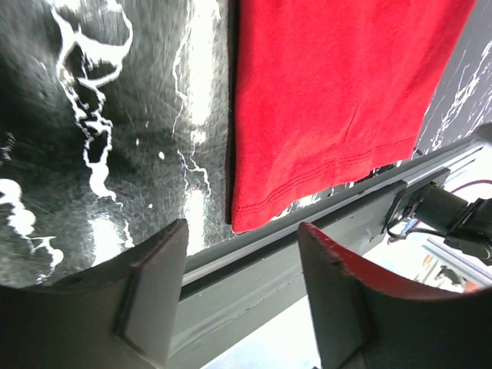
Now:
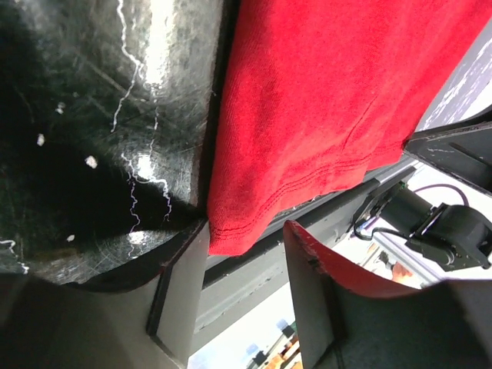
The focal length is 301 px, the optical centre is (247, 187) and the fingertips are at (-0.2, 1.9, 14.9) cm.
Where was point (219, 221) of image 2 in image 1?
[242, 200]
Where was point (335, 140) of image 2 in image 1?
[333, 138]
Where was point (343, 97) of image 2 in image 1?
[330, 104]
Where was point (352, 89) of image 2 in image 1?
[337, 98]
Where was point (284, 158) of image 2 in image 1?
[288, 153]
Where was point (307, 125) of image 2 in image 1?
[301, 126]
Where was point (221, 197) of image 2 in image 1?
[242, 181]
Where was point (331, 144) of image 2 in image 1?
[331, 142]
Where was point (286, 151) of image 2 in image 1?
[287, 146]
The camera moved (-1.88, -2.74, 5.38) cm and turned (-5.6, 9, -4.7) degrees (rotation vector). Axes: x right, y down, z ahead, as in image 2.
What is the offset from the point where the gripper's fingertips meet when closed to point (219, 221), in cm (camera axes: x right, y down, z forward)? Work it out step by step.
Match in image 1: (242, 200)
Lens distortion: small
Without the rotation = (242, 200) rotated by (5.6, -9, 4.7) degrees = (194, 168)
Parallax in y = 168 - 221 = -53 px
Pixels from centre = 168 - 187 = -19 px
Depth = (focal length * move down - pixels from centre * move ahead) / parallax = (301 * (-2.74) - (-19) * 5.38) / (-53) = (-824.74 - (-102.22)) / (-53) = -722.52 / (-53) = 13.6 cm
Right of the camera = (x - centre x) * depth / focal length = (219 - 247) * 13.6 / 301 = -1.3 cm
Down from the camera = (y - centre y) * depth / focal length = (221 - 187) * 13.6 / 301 = 1.5 cm
From the fingertips = (right, down, depth) - fingertips = (-1.3, 1.5, 13.6) - (-0.2, 1.9, 14.9) = (-1.1, -0.4, -1.3) cm
Is that point where the fingertips would close? maybe
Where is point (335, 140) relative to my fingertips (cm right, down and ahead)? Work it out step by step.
Match in image 1: (333, 138)
Lens distortion: small
Without the rotation = (333, 138) rotated by (5.6, -9, 4.7) degrees = (290, 115)
Parallax in x = 290 - 335 = -45 px
Pixels from centre = 290 - 247 = 43 px
Depth = (focal length * move right - pixels from centre * move ahead) / parallax = (301 * (-1.88) - 43 * 5.38) / (-45) = (-565.88 - 231.34) / (-45) = -797.22 / (-45) = 17.7 cm
Right of the camera = (x - centre x) * depth / focal length = (335 - 247) * 17.7 / 301 = 5.2 cm
Down from the camera = (y - centre y) * depth / focal length = (140 - 187) * 17.7 / 301 = -2.8 cm
From the fingertips = (right, down, depth) - fingertips = (5.2, -2.8, 17.7) - (-0.2, 1.9, 14.9) = (5.4, -4.7, 2.8) cm
Is that point where the fingertips would close? no
